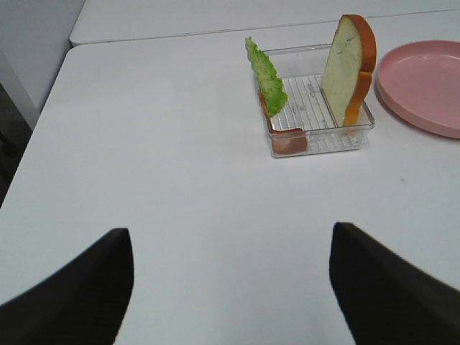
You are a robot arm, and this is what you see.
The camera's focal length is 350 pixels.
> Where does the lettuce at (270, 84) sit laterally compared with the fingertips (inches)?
right 2.6 in
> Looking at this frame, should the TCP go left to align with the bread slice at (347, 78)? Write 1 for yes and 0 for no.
0
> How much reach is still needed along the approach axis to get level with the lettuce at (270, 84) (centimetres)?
40.5 cm
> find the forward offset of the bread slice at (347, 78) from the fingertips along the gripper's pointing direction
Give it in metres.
0.360 m
